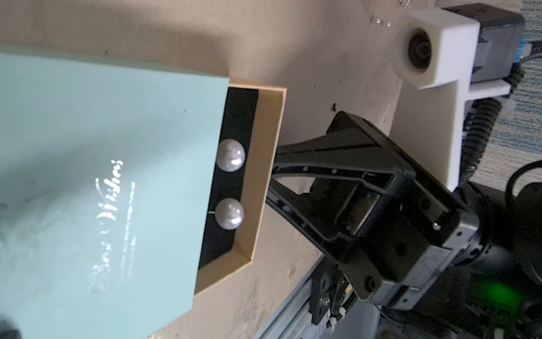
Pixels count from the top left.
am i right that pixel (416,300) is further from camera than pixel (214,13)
Yes.
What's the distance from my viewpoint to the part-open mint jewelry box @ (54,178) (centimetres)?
8.1 cm.
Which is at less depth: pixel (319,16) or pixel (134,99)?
Pixel (134,99).
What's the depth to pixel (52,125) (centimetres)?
7.7 cm.
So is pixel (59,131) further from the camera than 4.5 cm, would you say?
Yes.
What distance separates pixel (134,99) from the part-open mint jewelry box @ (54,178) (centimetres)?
2.9 cm.
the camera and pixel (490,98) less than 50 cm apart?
Yes.
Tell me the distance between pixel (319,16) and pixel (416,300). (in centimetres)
17.2 cm.
